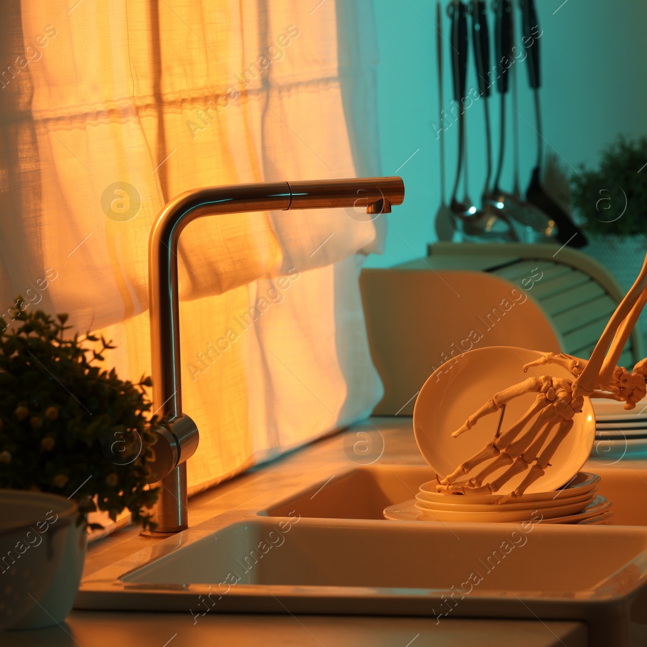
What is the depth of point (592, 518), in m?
3.209
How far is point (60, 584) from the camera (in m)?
2.806
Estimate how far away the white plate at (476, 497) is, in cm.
318.1
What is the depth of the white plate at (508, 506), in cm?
316.2
